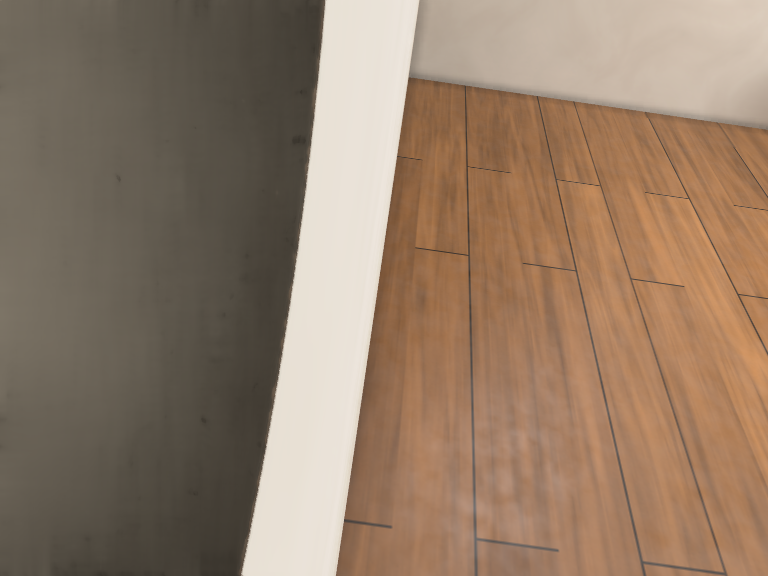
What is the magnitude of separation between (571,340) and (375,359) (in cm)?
45.6

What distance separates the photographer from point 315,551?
0.07 m

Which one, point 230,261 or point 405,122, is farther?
point 405,122

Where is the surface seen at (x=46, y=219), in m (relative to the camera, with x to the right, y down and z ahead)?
(-0.082, -0.017, 0.151)

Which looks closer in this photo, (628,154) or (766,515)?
(766,515)

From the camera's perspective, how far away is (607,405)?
126.6cm

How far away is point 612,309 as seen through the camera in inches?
58.70

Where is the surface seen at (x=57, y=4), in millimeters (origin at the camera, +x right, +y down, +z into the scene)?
(-75, -65, 142)

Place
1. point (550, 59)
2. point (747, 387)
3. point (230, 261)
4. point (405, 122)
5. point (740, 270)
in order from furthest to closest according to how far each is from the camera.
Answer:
point (550, 59) > point (405, 122) > point (740, 270) > point (747, 387) > point (230, 261)

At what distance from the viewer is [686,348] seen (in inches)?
55.85

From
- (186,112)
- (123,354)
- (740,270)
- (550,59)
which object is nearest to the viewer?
(123,354)

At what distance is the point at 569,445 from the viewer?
3.878ft

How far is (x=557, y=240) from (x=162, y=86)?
1567mm

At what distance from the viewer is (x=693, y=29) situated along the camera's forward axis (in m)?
2.16

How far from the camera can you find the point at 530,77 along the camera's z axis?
2.33 meters

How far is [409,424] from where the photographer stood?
1.18m

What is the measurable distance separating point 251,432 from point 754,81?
2.46m

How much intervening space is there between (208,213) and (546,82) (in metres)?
2.29

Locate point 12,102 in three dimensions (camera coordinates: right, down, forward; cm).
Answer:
(-7.9, -3.9, 13.1)

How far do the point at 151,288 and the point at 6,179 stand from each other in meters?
0.10

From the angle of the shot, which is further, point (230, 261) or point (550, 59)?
point (550, 59)

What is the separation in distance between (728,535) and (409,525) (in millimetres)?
563

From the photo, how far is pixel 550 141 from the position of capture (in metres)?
2.10
